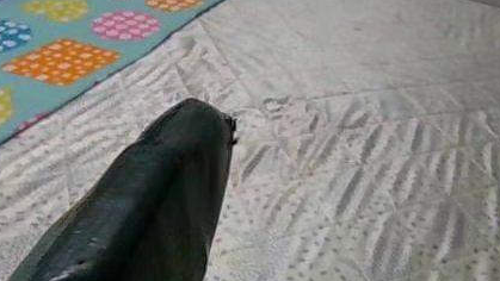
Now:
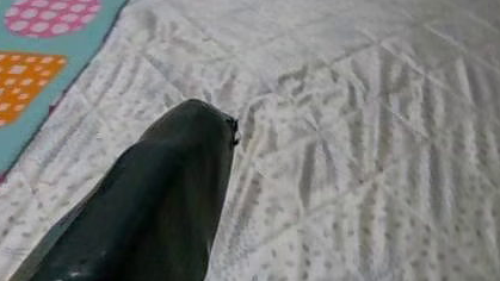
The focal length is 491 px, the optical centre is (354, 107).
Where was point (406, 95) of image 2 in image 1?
[357, 132]
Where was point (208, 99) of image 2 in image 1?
[206, 100]
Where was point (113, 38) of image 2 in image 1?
[159, 50]
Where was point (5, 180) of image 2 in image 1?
[48, 117]
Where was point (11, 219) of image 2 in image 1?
[41, 140]
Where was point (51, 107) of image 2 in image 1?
[97, 82]
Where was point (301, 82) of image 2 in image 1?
[280, 106]
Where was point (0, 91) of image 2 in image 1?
[68, 65]
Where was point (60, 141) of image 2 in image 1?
[92, 103]
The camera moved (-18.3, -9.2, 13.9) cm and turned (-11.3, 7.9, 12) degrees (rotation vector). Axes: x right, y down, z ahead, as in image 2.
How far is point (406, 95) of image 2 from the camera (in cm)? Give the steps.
In image 1: (357, 132)
Lens distortion: small
Corrected for the turn = (357, 132) rotated by (11.3, -7.9, -12) degrees = (284, 41)
Parallax in x = 284 - 406 = -122 px
Pixels from centre = 284 - 354 = -70 px
Depth = (focal length * move right - pixels from centre * move ahead) / parallax = (491 * (-18.3) - (-70) * 13.9) / (-122) = (-8985.3 - (-973)) / (-122) = -8012.3 / (-122) = 65.7 cm
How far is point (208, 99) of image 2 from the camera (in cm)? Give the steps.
In image 1: (206, 100)
Lens distortion: small
Corrected for the turn = (206, 100) rotated by (11.3, -7.9, -12) degrees = (117, 40)
Parallax in x = 117 - 208 = -91 px
Pixels from centre = 117 - 354 = -237 px
Depth = (focal length * move right - pixels from centre * move ahead) / parallax = (491 * (-18.3) - (-237) * 13.9) / (-91) = (-8985.3 - (-3294.3)) / (-91) = -5691 / (-91) = 62.5 cm
